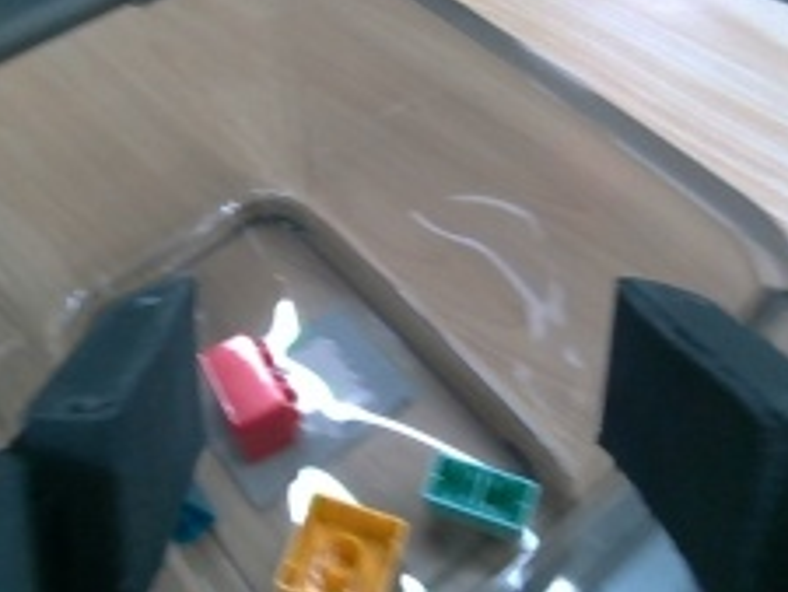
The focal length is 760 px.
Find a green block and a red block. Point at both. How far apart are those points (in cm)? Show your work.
Green block: pixel (481, 492), depth ≈ 24.1 cm
Red block: pixel (250, 394), depth ≈ 25.0 cm
Difference in the image plane ≈ 8.0 cm
Depth difference = 25.0 − 24.1 = 0.9 cm
Total distance = √(difference in the image plane² + depth difference²) = √(8.0² + 0.9²) = 8.1 cm
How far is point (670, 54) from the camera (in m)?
0.381
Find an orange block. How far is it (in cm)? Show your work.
Location: (348, 562)
Edges: (289, 547), (398, 584)
Span in pixels = √((398 − 289)² + (584 − 547)²) = 115 px
Actual span ≈ 3.4 cm
Depth = focal length × actual span ÷ span in pixels = 760 × 3.4 ÷ 115 = 22.5 cm
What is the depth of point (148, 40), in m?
0.278
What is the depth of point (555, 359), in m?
0.287
